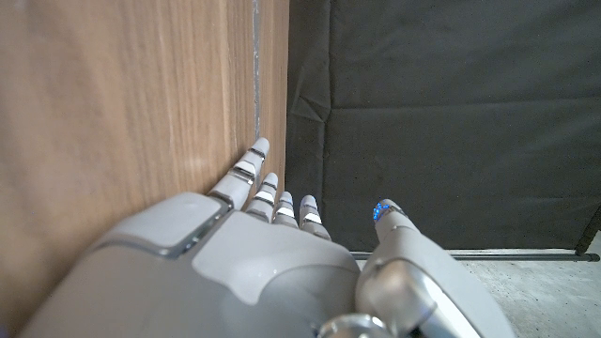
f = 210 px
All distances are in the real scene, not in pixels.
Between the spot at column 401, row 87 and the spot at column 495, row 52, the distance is 19 cm.
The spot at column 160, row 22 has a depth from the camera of 8 cm.
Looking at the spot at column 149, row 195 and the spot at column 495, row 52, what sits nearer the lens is the spot at column 149, row 195.
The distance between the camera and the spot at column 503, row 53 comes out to 44 cm.
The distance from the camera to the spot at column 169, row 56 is 9 cm.
